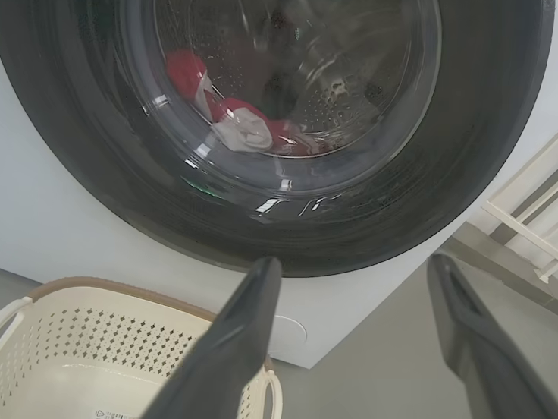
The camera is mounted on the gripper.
Estimate the distance from the camera to the door near [490, 94]. Report lengths in meters. Roughly is fine. Digits only. 0.31
What's the depth of the point at [246, 121] in this frame (meters)? Roughly is fine. Digits only. 0.49
Report the point-to-point distance between the point at [489, 162] and the door near [490, 94]. Report lengths in meters. Roughly is fine. Digits only. 0.07
Check if the point at [163, 157] is closer to camera than the point at [430, 118]. no
Is the point at [333, 407] further back in the scene than the point at [489, 162]? yes
is the point at [136, 262] closer than 1 m to the camera yes
What distance separates the point at [467, 134] from the camera (meters)? Roughly is fine. Digits only. 0.34
